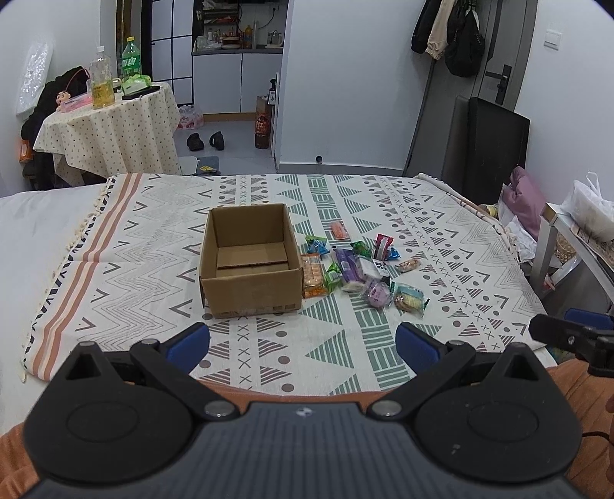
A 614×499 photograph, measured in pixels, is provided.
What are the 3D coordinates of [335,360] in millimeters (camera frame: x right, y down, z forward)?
(50, 161, 417)

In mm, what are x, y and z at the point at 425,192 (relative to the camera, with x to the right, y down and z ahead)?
(393, -206, 844)

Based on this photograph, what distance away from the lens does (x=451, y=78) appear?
4.078 ft

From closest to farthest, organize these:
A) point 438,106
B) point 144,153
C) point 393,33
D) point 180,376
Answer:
point 180,376 < point 144,153 < point 393,33 < point 438,106

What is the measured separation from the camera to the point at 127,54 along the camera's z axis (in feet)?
2.421

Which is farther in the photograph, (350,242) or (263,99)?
(263,99)

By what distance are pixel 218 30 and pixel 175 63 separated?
24.43 inches

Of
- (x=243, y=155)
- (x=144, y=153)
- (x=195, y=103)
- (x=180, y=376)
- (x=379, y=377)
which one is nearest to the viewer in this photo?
(x=180, y=376)

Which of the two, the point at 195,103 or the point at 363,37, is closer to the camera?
the point at 363,37

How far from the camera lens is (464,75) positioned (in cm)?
109.2

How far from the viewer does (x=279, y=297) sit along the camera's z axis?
0.434 metres

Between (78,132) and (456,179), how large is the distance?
1331 mm

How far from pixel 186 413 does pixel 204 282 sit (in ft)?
1.155

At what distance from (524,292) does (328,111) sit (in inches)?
58.99

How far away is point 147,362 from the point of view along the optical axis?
0.075 metres

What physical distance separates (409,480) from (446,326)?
1.649 feet

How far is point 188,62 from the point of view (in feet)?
7.984

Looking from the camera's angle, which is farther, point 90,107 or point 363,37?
point 363,37

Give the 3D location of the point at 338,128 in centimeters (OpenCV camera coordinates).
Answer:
(22.5, -81.2, 168.4)

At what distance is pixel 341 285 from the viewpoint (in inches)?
21.08

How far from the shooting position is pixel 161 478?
3.5 centimetres

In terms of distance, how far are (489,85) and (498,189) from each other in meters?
0.611

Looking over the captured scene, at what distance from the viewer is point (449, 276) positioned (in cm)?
57.8
